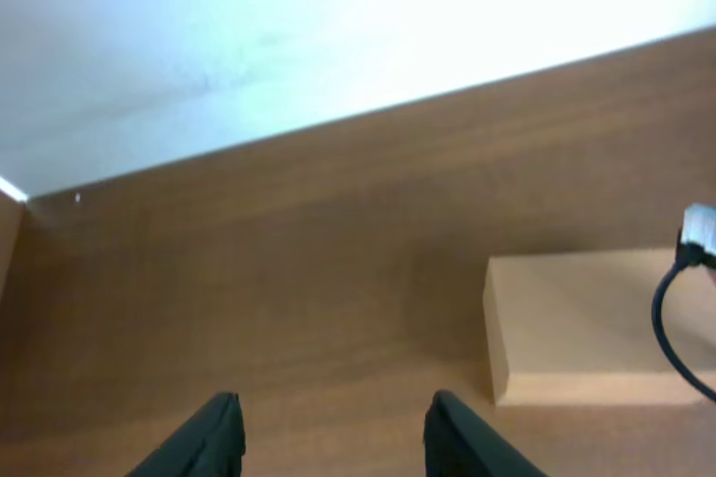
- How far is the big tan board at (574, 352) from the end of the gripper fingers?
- 14.6 inches
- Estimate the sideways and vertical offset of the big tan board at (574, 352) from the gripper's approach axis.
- right 8.1 inches, down 7.2 inches
